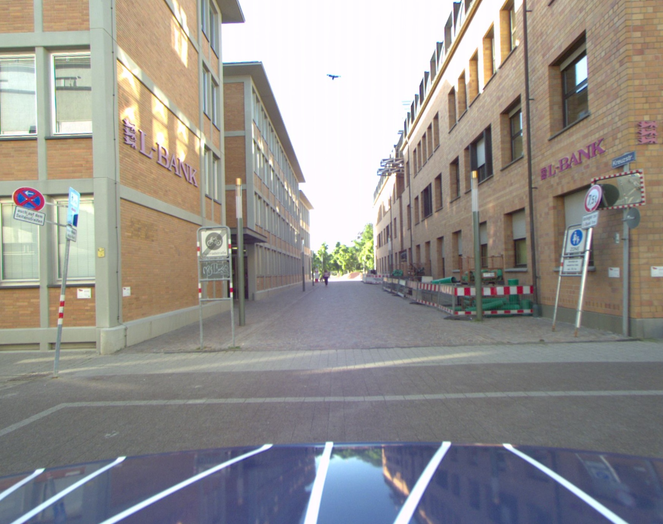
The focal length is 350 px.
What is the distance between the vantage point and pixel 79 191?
24.2ft

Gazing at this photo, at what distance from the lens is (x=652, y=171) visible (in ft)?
23.6

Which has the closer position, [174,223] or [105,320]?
[105,320]

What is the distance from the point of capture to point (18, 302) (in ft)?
24.2

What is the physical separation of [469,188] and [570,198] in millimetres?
7333

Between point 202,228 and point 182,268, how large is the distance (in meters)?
2.14

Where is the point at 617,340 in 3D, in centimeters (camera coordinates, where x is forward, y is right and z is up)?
(768, 635, -173)

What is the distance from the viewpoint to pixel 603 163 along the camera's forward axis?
316 inches

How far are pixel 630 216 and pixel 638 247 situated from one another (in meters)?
0.66

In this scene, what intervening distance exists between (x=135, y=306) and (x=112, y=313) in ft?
3.44

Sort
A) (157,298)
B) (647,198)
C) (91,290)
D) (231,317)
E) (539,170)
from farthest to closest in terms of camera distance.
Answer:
(231,317)
(539,170)
(157,298)
(91,290)
(647,198)

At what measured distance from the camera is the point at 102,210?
288 inches

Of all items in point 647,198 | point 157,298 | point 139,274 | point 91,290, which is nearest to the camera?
point 647,198

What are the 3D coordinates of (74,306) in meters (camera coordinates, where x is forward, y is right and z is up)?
(7.34, -5.49, -0.95)

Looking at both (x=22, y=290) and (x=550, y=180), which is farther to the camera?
(x=550, y=180)

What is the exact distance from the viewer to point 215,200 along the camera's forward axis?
1481 centimetres

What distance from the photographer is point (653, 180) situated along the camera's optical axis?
718 cm

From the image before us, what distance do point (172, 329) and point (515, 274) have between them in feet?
36.8

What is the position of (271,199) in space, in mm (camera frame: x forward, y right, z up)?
(26230, -4507, 4671)

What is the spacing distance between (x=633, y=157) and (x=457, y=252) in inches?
461

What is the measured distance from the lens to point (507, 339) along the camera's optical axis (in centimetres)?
821

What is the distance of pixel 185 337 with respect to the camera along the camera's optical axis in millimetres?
9486

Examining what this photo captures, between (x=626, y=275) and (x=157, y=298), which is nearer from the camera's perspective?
(x=626, y=275)
